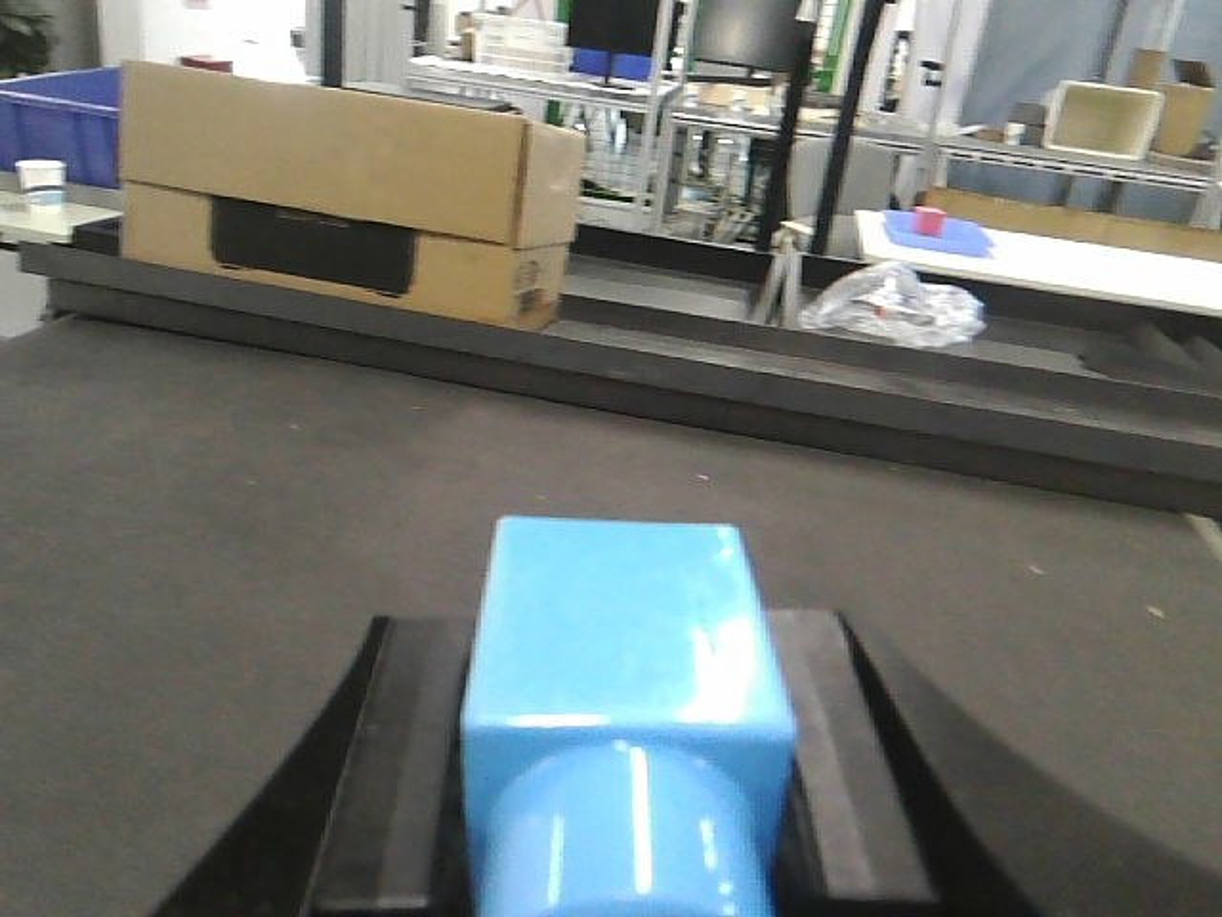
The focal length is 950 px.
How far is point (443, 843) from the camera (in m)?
0.079
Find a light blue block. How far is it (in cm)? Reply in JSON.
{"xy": [621, 593], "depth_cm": 10.0}
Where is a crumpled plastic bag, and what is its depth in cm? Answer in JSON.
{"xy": [886, 308], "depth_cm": 160.5}
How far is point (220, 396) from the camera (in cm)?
94.5
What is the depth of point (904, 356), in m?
1.165
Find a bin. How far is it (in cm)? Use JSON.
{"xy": [56, 115], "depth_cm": 162.4}
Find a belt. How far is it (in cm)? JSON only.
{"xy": [230, 480], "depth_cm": 80.1}
